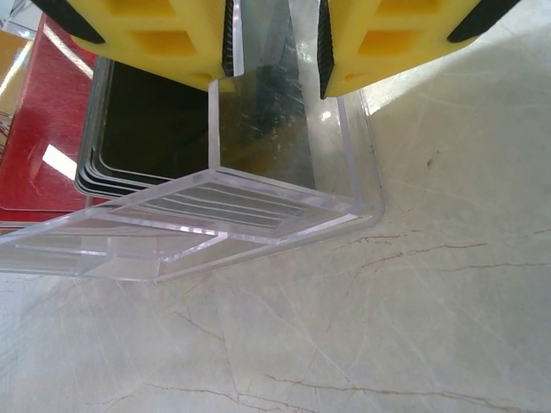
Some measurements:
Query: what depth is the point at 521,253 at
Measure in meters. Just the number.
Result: 0.070
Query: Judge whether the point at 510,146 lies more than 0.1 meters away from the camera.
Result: No
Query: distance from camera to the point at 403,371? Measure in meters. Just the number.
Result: 0.076
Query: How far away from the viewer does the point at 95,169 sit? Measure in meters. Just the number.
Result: 0.066
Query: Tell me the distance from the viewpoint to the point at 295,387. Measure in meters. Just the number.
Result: 0.090
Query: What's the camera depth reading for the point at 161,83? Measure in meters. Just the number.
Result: 0.081
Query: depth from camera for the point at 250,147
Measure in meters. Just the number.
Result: 0.075
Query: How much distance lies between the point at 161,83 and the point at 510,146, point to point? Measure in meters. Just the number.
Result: 0.083
